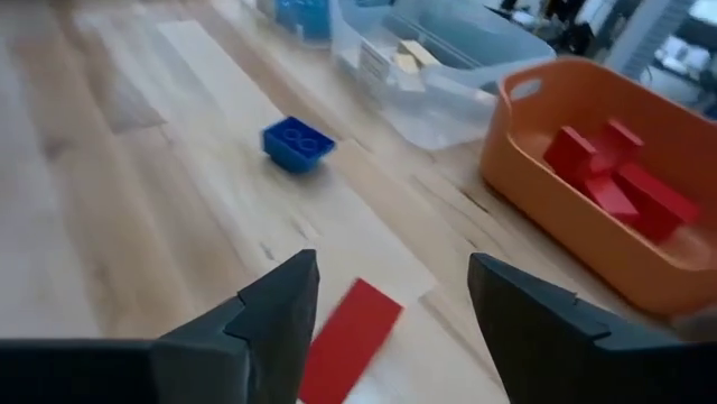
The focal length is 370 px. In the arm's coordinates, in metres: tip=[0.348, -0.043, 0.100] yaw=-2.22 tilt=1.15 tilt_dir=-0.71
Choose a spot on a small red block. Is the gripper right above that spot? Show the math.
Small red block: at (601, 190)
Spot straight below the gripper: (361, 384)
Error right in the image ≈ 0.179 m
Error up in the image ≈ 0.137 m
Image right, in the arm's axes = (cos(yaw), sin(yaw)) = (cos(-2.22), sin(-2.22)) = (-0.605, -0.797)
Image up, in the arm's axes = (-sin(yaw), cos(yaw)) = (0.797, -0.605)
Move = error right * image right + error up * image up = 0.179 * (-0.605, -0.797) + 0.137 * (0.797, -0.605) = (0.001, -0.226) m
Goal = tip + move = (0.348, -0.043) + (0.001, -0.226) = (0.349, -0.269) m
Length of the move = sqrt(0.001^2 + (-0.226)^2) = 0.226 m
Lined up (within 0.02 m)? 0.226 >= 0.02, so no
